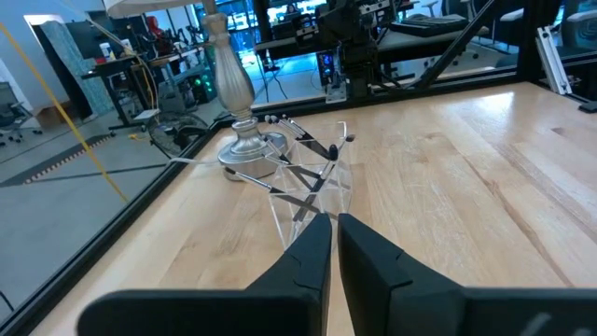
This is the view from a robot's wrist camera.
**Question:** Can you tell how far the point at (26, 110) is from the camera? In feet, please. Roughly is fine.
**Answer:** I'd estimate 17 feet.

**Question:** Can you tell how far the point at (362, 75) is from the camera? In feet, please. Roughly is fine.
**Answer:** I'd estimate 2 feet.

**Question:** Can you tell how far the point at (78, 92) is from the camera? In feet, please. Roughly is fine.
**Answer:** I'd estimate 16 feet.

